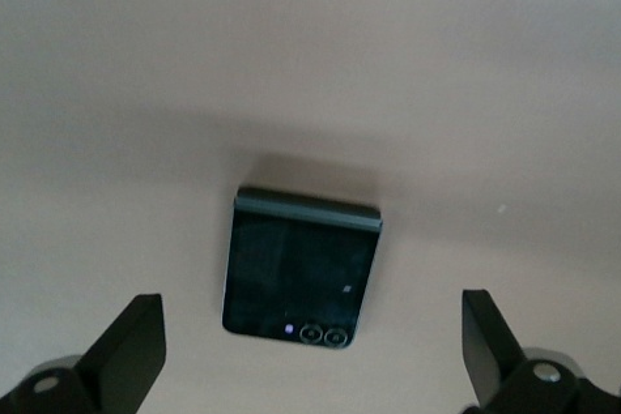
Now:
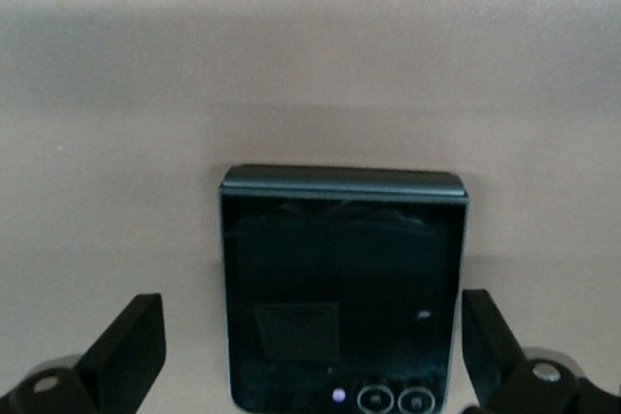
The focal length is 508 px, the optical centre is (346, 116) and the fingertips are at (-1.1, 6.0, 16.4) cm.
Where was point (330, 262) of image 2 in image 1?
[295, 253]
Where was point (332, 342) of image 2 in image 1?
[289, 298]
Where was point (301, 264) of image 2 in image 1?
[277, 252]
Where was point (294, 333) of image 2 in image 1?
[267, 290]
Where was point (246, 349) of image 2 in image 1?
[235, 296]
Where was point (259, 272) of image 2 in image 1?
[251, 253]
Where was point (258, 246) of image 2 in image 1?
[252, 239]
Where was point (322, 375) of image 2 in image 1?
[280, 316]
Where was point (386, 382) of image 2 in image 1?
[319, 324]
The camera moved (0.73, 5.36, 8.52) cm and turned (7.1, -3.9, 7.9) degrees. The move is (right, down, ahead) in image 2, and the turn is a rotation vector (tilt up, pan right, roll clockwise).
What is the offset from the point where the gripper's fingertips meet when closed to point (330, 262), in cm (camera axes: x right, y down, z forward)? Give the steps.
In image 1: (295, 253)
Lens distortion: small
Without the rotation = (295, 253) rotated by (-7.1, 3.9, -7.9) degrees = (353, 326)
Shift in y = 326 - 262 = 64 px
Pixels from centre = 326 - 116 = 210 px
Depth = (focal length * move down - pixels from centre * move ahead) / shift = (508 * 5.36 - 210 * 8.52) / 64 = (2722.88 - 1789.2) / 64 = 933.68 / 64 = 14.6 cm
Right of the camera = (x - centre x) * depth / focal length = (330 - 346) * 14.6 / 508 = -0.5 cm
Down from the camera = (y - centre y) * depth / focal length = (262 - 116) * 14.6 / 508 = 4.2 cm
Offset = (right, down, depth) - fingertips = (-0.5, 4.2, 14.6) - (-1.1, 6.0, 16.4) = (0.6, -1.8, -1.8) cm
Between the fingers? no
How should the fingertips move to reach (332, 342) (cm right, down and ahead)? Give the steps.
In image 1: (289, 298)
Lens distortion: small
Without the rotation = (289, 298) rotated by (-7.1, 3.9, -7.9) degrees = (353, 376)
Shift in y = 376 - 342 = 34 px
Pixels from centre = 376 - 116 = 260 px
Depth = (focal length * move down - pixels from centre * move ahead) / shift = (508 * 5.36 - 260 * 8.52) / 34 = (2722.88 - 2215.2) / 34 = 507.68 / 34 = 14.9 cm
Right of the camera = (x - centre x) * depth / focal length = (332 - 346) * 14.9 / 508 = -0.4 cm
Down from the camera = (y - centre y) * depth / focal length = (342 - 116) * 14.9 / 508 = 6.6 cm
Offset = (right, down, depth) - fingertips = (-0.4, 6.6, 14.9) - (-1.1, 6.0, 16.4) = (0.7, 0.6, -1.5) cm
Between the fingers? yes
